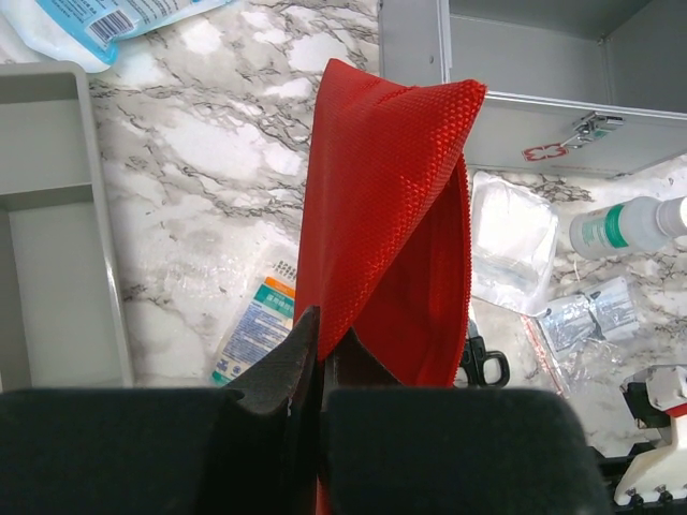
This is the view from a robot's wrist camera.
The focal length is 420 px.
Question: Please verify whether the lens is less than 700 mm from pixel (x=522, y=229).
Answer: Yes

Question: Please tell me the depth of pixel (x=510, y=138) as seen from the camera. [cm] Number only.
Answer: 31.9

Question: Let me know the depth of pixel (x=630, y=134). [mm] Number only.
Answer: 312

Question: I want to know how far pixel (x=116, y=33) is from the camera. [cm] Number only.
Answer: 30.6

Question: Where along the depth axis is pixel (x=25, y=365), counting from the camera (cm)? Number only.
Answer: 28.0

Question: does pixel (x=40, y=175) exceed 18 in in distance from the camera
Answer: No

